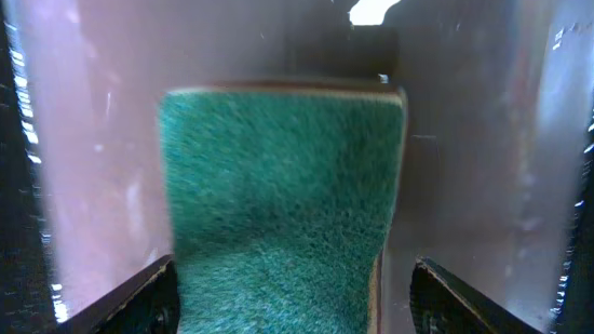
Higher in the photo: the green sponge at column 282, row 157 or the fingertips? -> the green sponge at column 282, row 157
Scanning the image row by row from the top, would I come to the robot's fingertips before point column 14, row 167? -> nope
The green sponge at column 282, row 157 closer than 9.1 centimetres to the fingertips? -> yep
